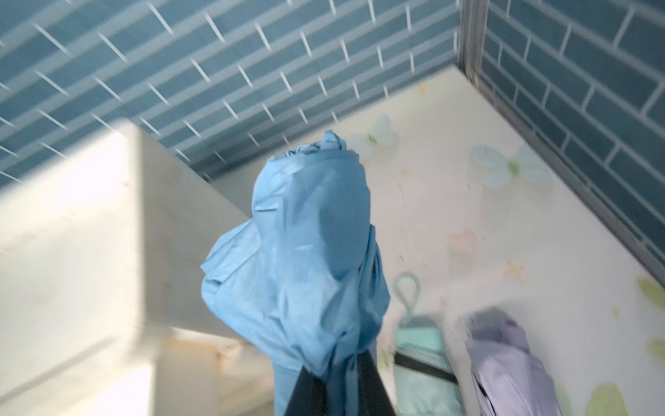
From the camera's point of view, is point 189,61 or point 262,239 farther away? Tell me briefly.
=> It's point 189,61.
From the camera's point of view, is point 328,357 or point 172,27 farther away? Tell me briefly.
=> It's point 172,27.
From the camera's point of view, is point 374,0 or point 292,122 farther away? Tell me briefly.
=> It's point 292,122.
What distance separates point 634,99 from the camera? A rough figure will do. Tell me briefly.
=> About 292 millimeters.
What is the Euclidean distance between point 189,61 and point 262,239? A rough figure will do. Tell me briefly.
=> About 492 millimeters apart.
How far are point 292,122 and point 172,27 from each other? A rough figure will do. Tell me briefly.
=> That's roughly 254 millimeters.
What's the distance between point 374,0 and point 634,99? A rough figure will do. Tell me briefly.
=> Roughly 365 millimeters in a straight line.
